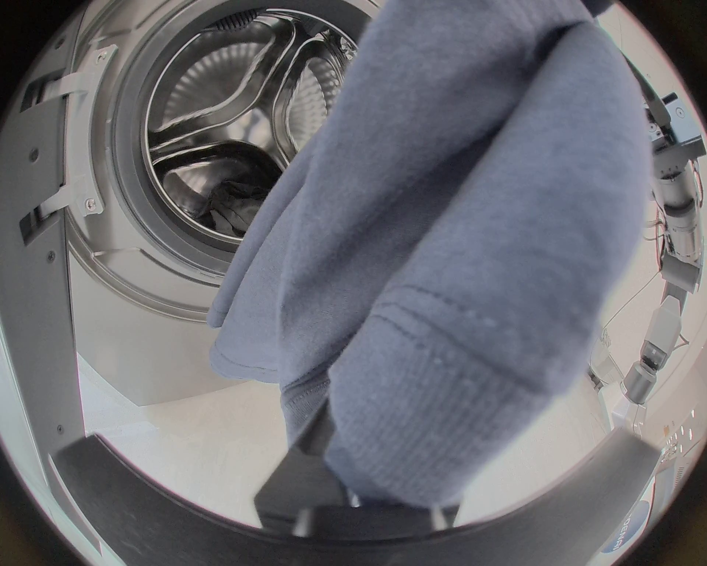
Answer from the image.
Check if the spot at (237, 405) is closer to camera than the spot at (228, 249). no
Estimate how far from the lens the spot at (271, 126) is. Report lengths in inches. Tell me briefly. In camera coordinates, the spot at (271, 126) has a depth of 12.0 inches.
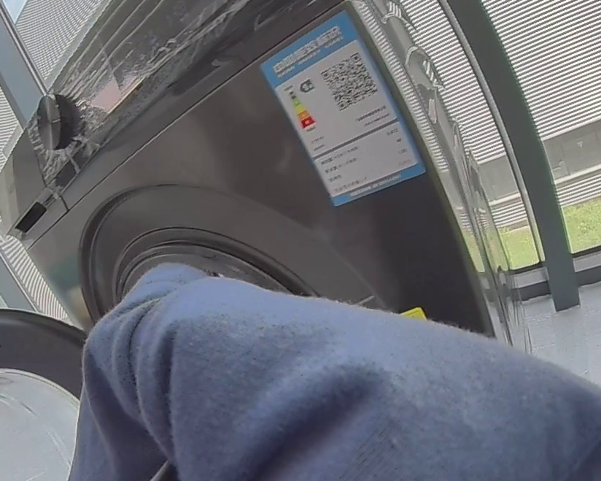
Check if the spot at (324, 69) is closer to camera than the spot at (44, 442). yes
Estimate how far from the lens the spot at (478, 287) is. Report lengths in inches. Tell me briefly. In camera coordinates, the spot at (478, 287) has a depth of 10.0 inches.
